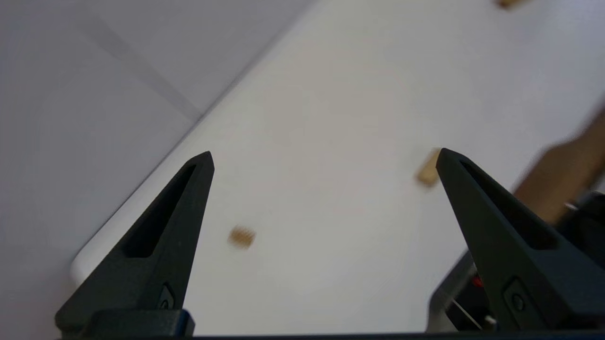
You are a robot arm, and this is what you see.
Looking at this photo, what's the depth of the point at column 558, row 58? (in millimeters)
The depth is 542 mm.
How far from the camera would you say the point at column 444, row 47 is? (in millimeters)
About 598 mm from the camera.
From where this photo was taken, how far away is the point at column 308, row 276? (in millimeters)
I'd say 527 mm.
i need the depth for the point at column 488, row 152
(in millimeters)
Maybe 522 mm.
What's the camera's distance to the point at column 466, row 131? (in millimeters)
I'd estimate 540 mm.
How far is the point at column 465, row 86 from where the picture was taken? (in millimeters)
About 564 mm.
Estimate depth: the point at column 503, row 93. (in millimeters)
I'd estimate 545 mm.
